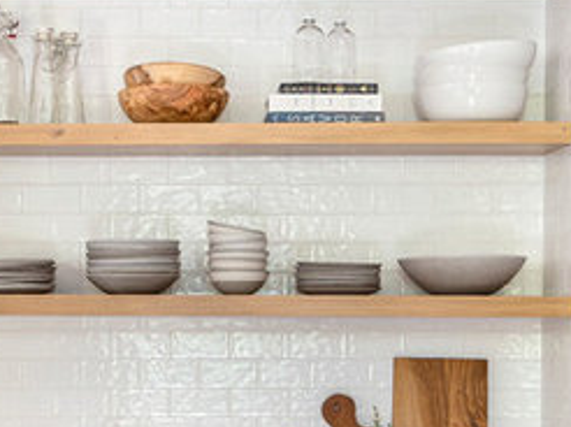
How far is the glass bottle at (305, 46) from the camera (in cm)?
399.8
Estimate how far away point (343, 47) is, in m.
4.008
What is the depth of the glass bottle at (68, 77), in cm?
392.6
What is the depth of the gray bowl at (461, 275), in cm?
386.3
